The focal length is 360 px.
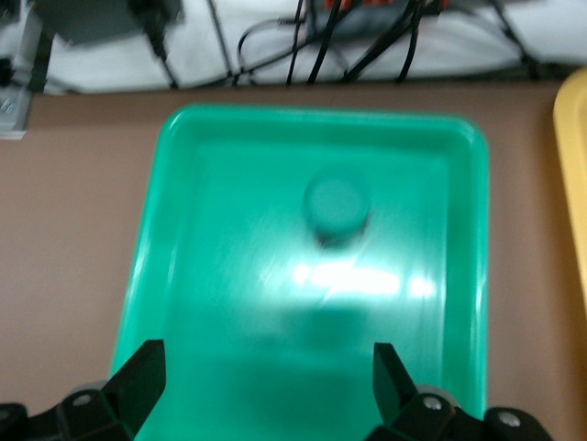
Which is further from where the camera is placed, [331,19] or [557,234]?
[331,19]

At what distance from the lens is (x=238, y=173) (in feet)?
0.981

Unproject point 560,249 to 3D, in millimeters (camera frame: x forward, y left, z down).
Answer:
(256, -193, 20)

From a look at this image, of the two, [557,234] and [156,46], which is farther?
[156,46]

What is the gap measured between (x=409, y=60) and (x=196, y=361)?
29.8cm

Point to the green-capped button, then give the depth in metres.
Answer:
(336, 208), 0.209 metres

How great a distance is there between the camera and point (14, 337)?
290 mm

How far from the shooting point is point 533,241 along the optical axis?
0.853 ft

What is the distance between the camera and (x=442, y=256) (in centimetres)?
26.6

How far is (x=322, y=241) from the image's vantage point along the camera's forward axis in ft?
0.897

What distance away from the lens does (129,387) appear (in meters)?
0.118

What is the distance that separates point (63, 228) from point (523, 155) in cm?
38.5

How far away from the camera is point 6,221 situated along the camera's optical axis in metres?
0.314

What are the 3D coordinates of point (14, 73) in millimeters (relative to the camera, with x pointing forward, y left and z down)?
(344, 275, -145)

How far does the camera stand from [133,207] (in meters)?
0.303

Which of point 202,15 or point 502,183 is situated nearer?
point 502,183

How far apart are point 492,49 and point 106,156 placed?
349 mm

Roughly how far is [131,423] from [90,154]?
0.894 feet

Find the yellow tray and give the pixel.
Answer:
(576,184)
